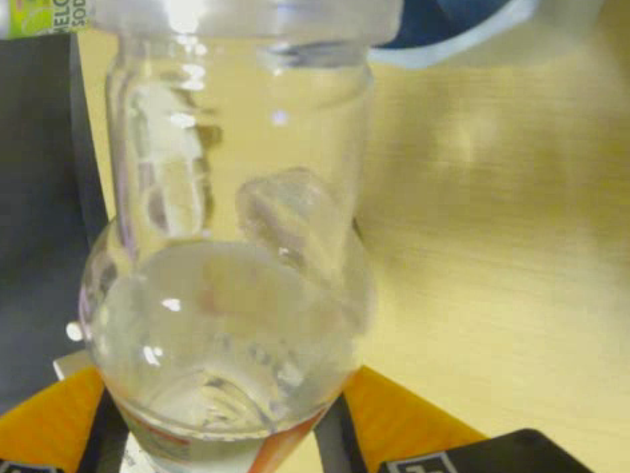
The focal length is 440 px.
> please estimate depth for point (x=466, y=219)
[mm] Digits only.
216
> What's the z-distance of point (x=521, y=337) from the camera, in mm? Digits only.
210
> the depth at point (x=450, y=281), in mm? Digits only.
233
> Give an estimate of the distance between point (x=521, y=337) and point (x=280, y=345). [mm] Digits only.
176
